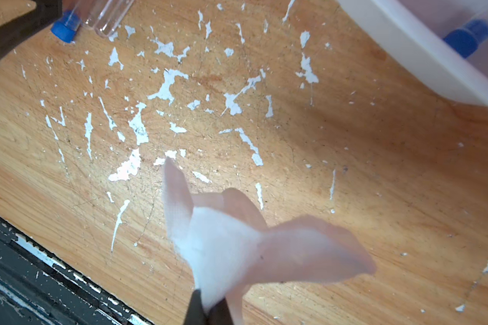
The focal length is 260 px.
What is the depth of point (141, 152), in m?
0.216
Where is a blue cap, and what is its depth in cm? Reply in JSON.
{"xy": [64, 28], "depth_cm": 20.5}
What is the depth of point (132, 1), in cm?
20.1
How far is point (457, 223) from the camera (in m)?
0.166
